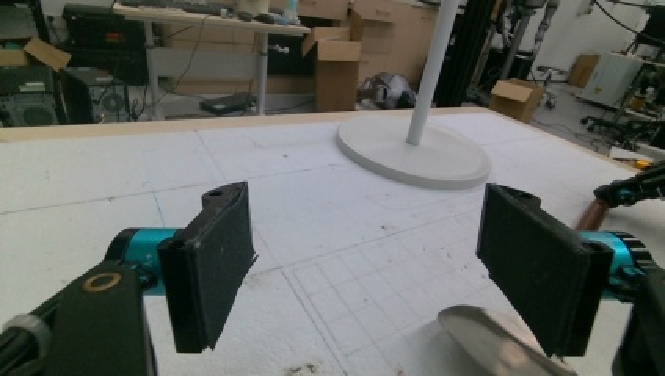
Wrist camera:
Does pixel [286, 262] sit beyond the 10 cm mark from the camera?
yes
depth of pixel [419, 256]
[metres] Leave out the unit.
0.278
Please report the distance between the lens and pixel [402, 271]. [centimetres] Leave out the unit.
26.0
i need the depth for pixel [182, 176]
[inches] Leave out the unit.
13.0
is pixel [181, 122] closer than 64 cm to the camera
yes
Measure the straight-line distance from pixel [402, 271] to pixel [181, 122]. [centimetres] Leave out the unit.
34.2
